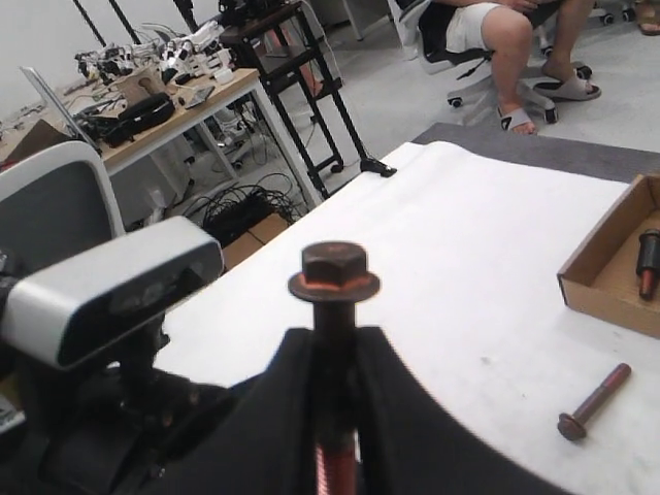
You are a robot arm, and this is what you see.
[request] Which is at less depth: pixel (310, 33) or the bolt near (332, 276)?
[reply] the bolt near (332, 276)
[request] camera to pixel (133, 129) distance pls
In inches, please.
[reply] 66.7 inches
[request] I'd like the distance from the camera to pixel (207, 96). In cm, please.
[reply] 174.4 centimeters
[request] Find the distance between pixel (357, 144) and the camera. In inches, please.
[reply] 91.9 inches
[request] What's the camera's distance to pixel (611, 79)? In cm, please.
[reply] 222.2 centimeters
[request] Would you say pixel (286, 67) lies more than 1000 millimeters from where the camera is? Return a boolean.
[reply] true
